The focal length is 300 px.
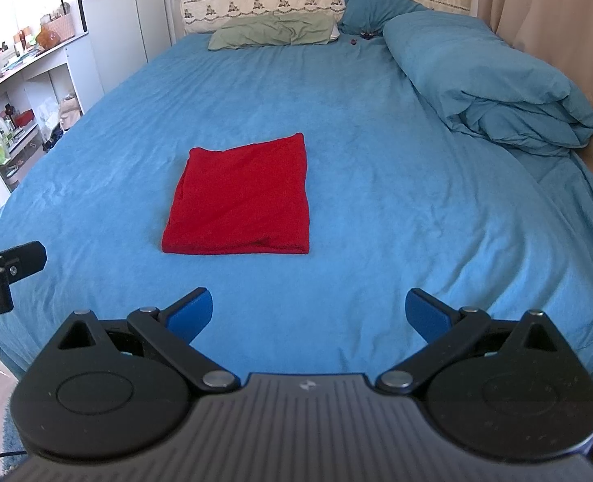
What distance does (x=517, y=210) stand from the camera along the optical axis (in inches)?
18.70

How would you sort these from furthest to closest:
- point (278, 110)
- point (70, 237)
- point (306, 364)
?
1. point (278, 110)
2. point (70, 237)
3. point (306, 364)

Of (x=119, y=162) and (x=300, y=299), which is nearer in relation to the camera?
(x=300, y=299)

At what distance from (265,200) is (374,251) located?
0.20m

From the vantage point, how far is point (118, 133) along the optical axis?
2.393ft

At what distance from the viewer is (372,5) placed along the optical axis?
1.21 metres

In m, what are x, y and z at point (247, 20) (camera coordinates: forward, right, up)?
(1.328, -0.284, 1.205)

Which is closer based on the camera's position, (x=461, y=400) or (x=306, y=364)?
(x=461, y=400)

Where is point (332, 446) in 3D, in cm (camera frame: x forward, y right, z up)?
(4.3, 0.6, -3.5)

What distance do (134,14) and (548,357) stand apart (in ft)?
6.31

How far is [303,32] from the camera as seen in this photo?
1.19 meters

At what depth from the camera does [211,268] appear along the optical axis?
0.42 m

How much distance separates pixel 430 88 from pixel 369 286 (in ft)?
1.98

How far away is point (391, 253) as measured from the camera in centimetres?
43.3

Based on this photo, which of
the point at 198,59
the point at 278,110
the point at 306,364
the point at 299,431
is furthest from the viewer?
the point at 198,59

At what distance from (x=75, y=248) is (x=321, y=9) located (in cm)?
165.3

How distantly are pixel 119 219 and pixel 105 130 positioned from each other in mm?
468

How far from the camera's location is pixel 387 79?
2.997ft

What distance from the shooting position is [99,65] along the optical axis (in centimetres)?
101.9

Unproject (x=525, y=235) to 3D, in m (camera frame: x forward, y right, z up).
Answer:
(0.435, 0.414, 0.005)

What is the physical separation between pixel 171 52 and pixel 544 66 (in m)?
1.64

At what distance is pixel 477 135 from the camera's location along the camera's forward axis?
632 mm

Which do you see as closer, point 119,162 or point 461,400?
point 461,400
